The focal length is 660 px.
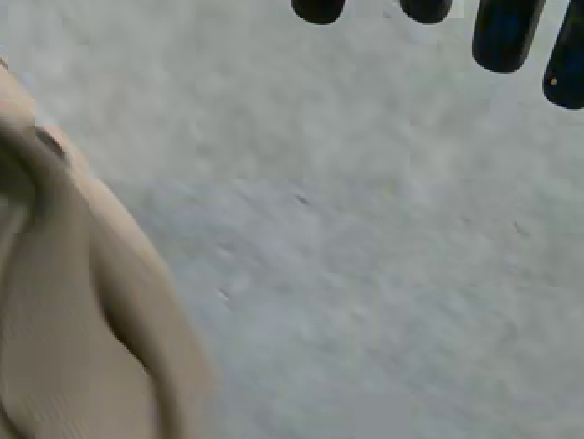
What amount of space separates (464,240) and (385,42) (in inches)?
6.92

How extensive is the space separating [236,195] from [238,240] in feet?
0.120

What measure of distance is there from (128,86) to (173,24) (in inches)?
2.14

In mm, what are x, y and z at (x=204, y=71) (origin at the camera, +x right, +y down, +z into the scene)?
(-63, -107, 484)

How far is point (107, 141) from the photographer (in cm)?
48.6

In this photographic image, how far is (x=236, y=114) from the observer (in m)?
0.496

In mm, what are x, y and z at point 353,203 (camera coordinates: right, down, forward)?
(50, -12, 530)

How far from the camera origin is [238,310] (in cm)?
53.9

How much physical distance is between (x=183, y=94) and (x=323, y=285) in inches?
7.45

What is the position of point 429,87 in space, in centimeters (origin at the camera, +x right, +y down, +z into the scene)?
(10.6, -10.1, 51.3)

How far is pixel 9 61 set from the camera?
46.1 centimetres

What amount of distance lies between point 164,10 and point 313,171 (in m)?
0.159

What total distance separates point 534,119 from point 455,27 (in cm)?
10.1

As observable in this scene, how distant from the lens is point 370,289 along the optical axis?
55.3cm

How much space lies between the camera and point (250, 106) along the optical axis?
0.496 metres

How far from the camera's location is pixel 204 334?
0.540 m

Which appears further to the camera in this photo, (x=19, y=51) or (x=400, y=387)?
(x=400, y=387)

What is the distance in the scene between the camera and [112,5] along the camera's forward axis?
462 mm

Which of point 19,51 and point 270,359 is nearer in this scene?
point 19,51

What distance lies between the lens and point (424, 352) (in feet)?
1.899
